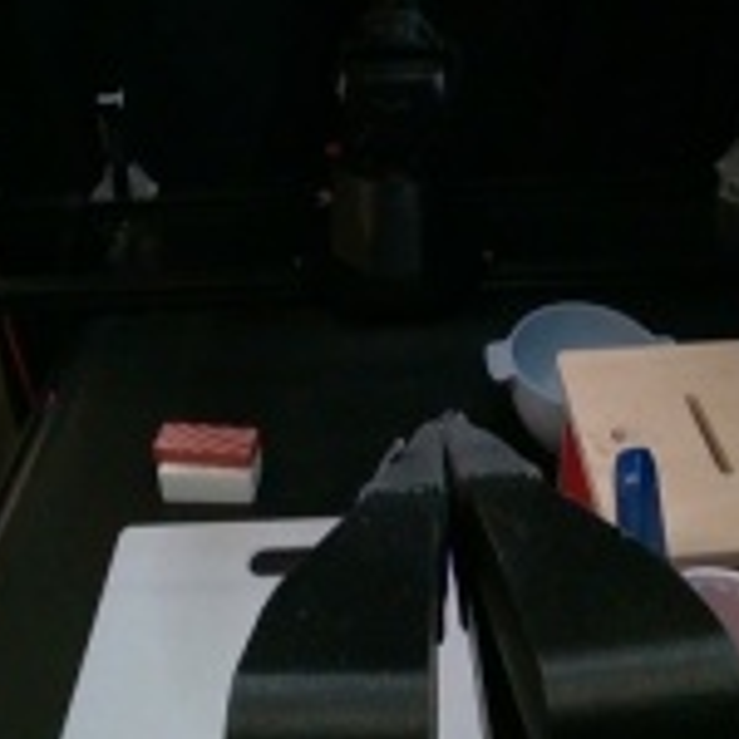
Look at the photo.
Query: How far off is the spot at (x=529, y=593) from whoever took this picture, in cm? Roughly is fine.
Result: Close to 9 cm.
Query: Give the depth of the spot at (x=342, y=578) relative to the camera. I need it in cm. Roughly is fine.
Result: About 9 cm.
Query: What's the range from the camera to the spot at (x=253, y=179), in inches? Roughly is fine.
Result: 36 in, roughly.
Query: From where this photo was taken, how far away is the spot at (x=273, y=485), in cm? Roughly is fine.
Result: Roughly 58 cm.
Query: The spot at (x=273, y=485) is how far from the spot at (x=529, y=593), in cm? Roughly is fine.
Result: approx 50 cm
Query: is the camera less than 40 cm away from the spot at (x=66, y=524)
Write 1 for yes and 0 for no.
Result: 0
